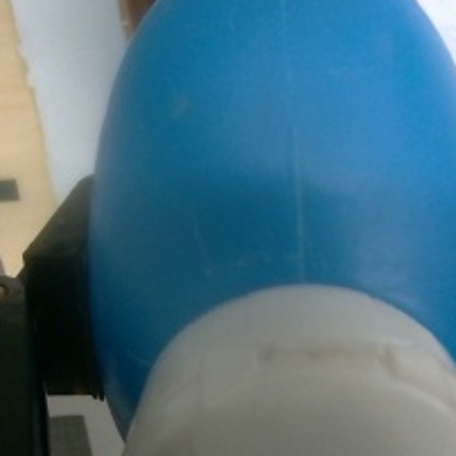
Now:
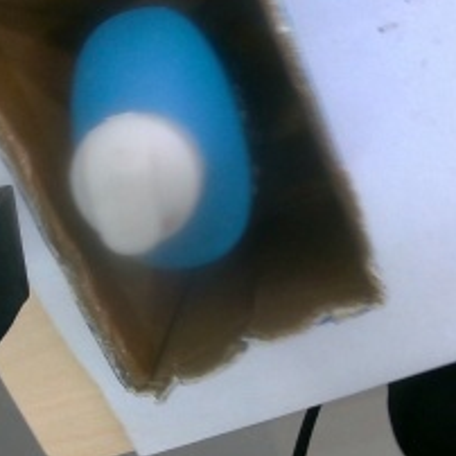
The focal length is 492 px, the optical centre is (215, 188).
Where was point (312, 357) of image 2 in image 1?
hidden
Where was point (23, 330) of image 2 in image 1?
[27, 207]
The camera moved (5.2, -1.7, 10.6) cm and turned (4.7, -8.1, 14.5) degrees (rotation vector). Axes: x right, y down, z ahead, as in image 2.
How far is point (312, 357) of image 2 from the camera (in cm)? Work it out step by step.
In image 1: hidden, so can't triangulate
Depth by eye ~ 34.0 cm
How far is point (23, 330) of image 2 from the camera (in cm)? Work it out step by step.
In image 1: (27, 207)
Lens distortion: small
With the camera's turn undone = (27, 207) rotated by (-4.7, 8.1, -14.5) degrees = (116, 282)
Shift in x = 116 - 23 = 93 px
Pixels from centre = 116 - 215 = -99 px
Depth = (focal length * move right - pixels from centre * move ahead) / shift = (492 * 5.2 - (-99) * 10.6) / 93 = (2558.4 - (-1049.4)) / 93 = 3607.8 / 93 = 38.8 cm
